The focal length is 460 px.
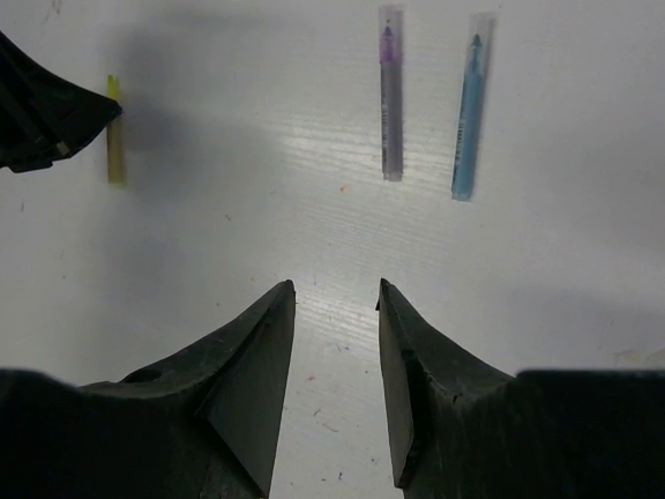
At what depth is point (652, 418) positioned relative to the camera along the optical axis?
0.103 ft

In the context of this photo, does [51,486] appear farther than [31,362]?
No

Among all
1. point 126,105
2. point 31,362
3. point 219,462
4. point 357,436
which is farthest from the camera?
point 31,362

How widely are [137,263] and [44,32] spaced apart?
0.26m

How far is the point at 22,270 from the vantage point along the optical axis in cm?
51.4

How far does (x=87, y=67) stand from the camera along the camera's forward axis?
1.459 feet

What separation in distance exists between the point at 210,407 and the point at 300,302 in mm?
294

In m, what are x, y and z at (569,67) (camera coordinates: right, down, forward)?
(0.144, -0.110, 0.265)

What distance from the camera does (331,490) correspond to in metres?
0.36

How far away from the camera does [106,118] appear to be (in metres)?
0.40

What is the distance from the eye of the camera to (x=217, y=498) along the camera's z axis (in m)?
0.08

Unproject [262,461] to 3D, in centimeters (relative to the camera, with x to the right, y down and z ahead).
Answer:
(-1.6, 4.9, 10.7)

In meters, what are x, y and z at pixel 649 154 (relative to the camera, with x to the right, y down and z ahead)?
(0.183, -0.055, 0.252)

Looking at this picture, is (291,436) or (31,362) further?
(31,362)

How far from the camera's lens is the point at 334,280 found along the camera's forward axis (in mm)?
348

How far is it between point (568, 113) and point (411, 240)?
5.01 inches

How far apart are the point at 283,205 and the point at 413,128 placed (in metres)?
0.12

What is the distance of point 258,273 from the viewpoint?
14.85 inches

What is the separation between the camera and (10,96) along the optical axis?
0.32 m

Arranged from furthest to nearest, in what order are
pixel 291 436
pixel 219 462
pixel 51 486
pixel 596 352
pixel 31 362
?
pixel 31 362, pixel 291 436, pixel 596 352, pixel 219 462, pixel 51 486

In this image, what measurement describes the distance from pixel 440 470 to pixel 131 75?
453 mm

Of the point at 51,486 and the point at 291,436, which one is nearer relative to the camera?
the point at 51,486

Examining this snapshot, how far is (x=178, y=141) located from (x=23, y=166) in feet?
0.39
